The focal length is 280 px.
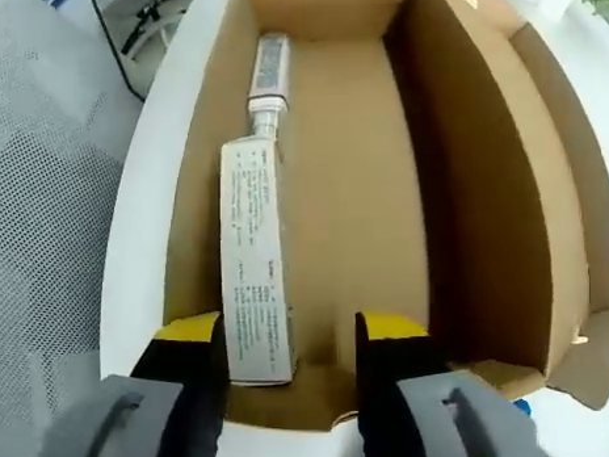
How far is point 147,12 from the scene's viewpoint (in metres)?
1.263

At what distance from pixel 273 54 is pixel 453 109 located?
146mm

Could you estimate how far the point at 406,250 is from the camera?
172 mm

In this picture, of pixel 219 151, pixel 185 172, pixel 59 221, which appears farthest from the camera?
pixel 59 221

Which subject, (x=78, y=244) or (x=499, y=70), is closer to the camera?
(x=499, y=70)

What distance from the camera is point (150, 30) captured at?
127.4 cm

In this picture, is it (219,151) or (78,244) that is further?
(78,244)

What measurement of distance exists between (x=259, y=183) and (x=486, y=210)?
0.120 m

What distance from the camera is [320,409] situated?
9.0 cm

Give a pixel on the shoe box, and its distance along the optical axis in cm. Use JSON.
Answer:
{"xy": [391, 185], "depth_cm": 18.4}

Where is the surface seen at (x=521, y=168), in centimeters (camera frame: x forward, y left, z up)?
(9.6, -10.1, 2.3)

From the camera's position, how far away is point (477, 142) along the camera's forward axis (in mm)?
130

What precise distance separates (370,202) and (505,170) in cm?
9.3

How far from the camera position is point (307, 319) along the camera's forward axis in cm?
16.6

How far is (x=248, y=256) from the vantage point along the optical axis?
4.65 inches

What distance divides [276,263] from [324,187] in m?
0.087

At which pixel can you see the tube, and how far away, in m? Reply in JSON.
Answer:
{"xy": [271, 70], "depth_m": 0.186}

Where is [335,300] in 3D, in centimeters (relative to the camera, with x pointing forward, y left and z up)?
(16.9, -1.9, -4.5)

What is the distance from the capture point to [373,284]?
0.555ft
